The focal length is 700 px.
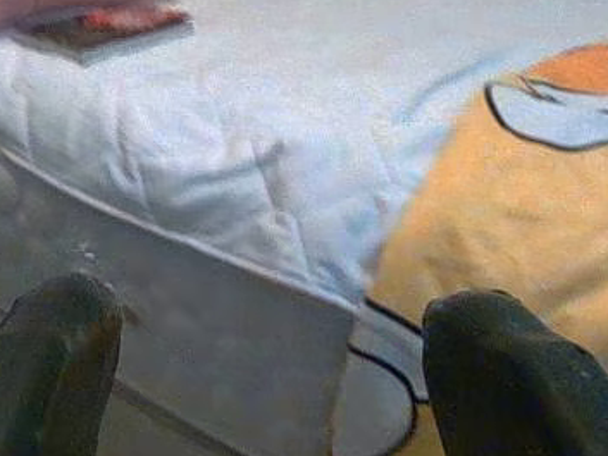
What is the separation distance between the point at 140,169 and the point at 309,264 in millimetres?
203

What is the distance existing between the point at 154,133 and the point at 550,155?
0.351 meters

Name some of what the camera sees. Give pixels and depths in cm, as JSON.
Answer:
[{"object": "bed", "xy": [226, 100], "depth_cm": 71.6}]

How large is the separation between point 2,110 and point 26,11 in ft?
0.665

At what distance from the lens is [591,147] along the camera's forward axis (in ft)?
1.918

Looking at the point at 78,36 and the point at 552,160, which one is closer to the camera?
the point at 552,160

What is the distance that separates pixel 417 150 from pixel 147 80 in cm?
31.2

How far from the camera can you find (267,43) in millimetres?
886

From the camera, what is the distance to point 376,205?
0.567 m

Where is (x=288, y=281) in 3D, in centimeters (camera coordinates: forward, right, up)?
(56.3, -1.3, -4.3)

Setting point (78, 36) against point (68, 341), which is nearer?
point (68, 341)

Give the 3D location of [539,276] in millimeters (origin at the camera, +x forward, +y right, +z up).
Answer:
(493, 157, -33)

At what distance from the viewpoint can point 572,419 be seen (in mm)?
70

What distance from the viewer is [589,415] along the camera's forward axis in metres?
0.070

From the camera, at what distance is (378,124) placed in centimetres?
67.6

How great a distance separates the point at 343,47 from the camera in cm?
89.5

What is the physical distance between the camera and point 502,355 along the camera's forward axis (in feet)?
0.268

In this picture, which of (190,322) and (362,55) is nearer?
(190,322)
